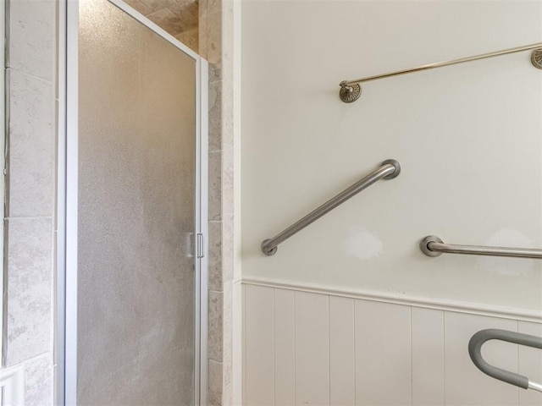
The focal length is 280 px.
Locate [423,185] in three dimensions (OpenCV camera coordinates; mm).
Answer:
(462, -53, 858)

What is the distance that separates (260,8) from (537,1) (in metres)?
0.86

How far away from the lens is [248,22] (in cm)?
114

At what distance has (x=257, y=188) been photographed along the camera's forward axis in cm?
111

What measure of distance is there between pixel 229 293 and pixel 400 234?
65cm

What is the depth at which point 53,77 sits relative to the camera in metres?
0.60

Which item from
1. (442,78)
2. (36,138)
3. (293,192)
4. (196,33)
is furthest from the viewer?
(196,33)

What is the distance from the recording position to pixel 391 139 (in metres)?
0.90

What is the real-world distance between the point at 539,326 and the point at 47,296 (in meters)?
1.17

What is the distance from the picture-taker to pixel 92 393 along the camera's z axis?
70 centimetres

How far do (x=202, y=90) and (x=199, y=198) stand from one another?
0.40m

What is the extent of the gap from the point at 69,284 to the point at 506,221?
1107 millimetres

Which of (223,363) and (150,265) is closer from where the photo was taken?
(150,265)

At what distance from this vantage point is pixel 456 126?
0.82 meters

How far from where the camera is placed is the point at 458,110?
82 cm

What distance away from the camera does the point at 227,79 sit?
3.55 ft

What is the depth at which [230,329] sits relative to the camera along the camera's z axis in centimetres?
110

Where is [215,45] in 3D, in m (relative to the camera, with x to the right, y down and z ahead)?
(-0.21, -0.59, 1.06)

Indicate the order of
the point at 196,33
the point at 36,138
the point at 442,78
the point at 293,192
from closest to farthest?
the point at 36,138, the point at 442,78, the point at 293,192, the point at 196,33

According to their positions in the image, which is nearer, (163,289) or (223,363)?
(163,289)

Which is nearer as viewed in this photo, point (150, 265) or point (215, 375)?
point (150, 265)

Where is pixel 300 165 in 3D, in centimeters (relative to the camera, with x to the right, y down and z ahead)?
(11, -14, 103)

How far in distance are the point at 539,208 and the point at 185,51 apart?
1.15m
